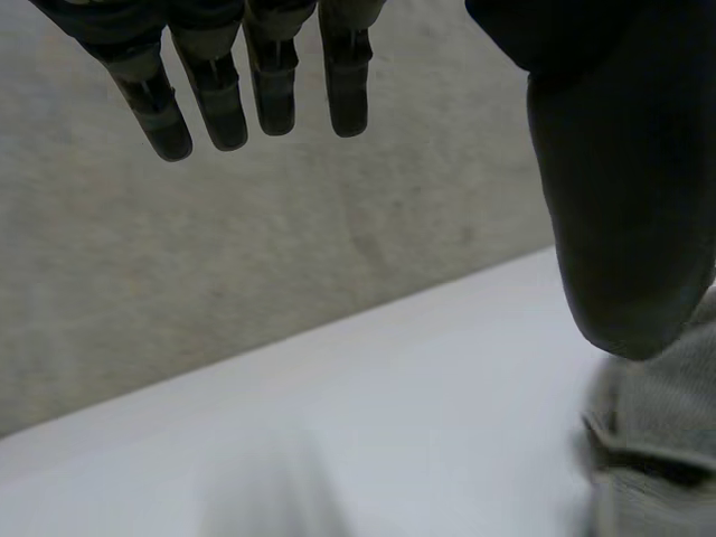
Estimate how far from the lens the point at x=156, y=492 is. Answer in cm.
=> Its depth is about 42.3 centimetres.
How far is the point at x=467, y=394 from where the picture was taken (cm)?
=> It's 49.5 centimetres away.
Report the depth value at the point at x=457, y=106. Answer in cm.
=> Looks like 71.1 centimetres.
How far away from the viewer does the point at x=97, y=302 sit (cm)?
=> 59.6 centimetres, roughly.
